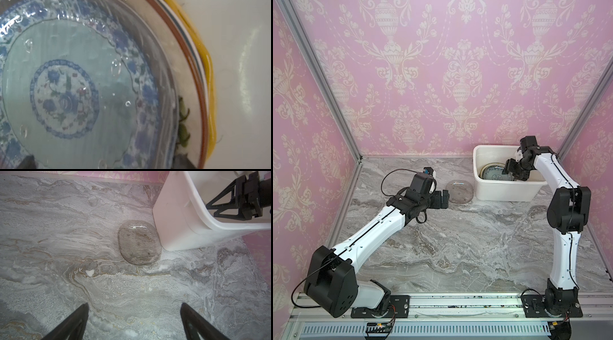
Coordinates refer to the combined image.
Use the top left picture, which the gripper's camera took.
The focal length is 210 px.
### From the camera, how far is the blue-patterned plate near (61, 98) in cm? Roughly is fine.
~15 cm.

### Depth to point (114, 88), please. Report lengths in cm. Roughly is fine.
~14 cm.

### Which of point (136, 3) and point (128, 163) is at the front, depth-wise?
Point (136, 3).

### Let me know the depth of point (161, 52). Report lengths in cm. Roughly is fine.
~11 cm.

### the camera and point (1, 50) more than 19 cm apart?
Nope.

